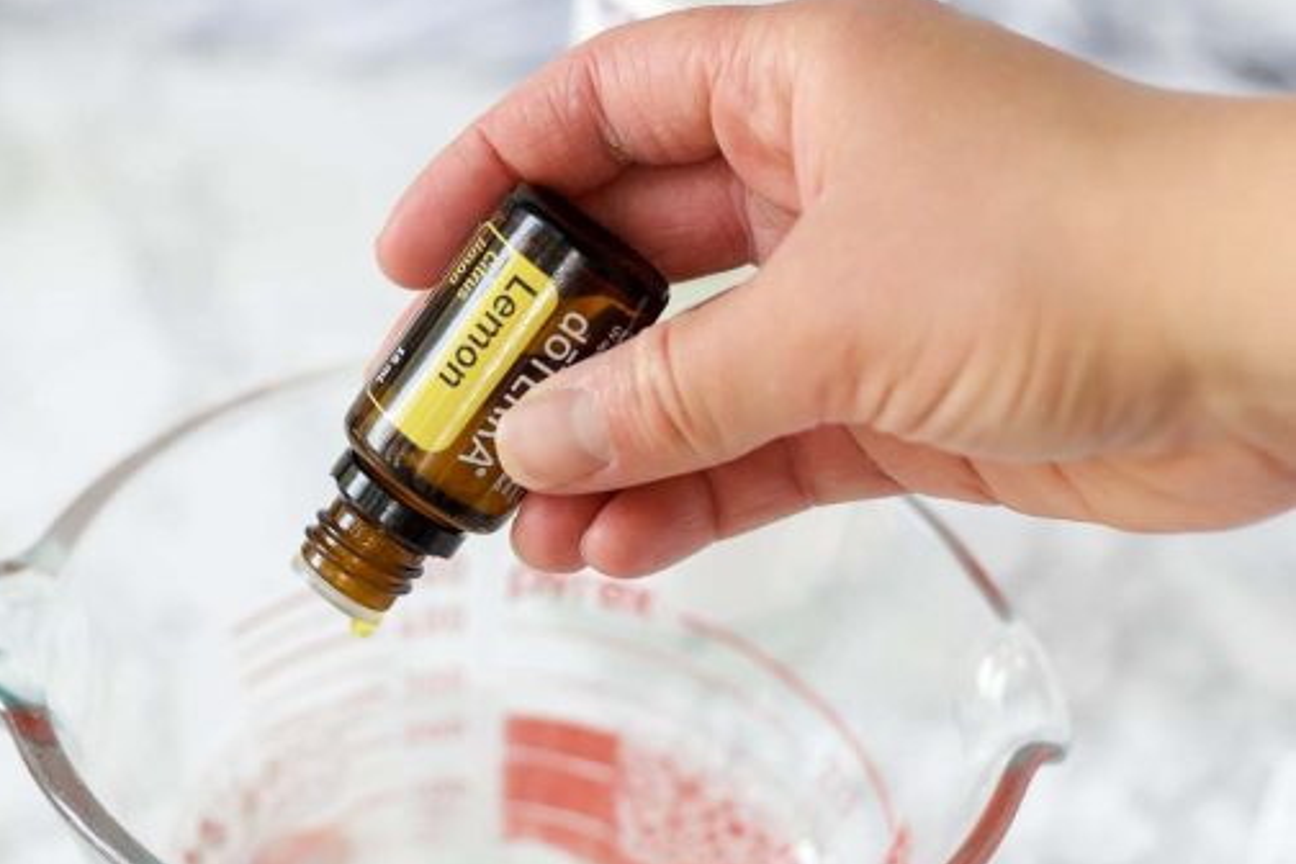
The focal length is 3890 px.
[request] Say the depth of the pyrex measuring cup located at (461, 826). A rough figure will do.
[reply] Approximately 0.67 m.
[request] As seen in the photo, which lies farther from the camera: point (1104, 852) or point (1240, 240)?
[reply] Point (1104, 852).
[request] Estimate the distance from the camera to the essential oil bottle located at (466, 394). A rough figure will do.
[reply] Approximately 0.56 m.
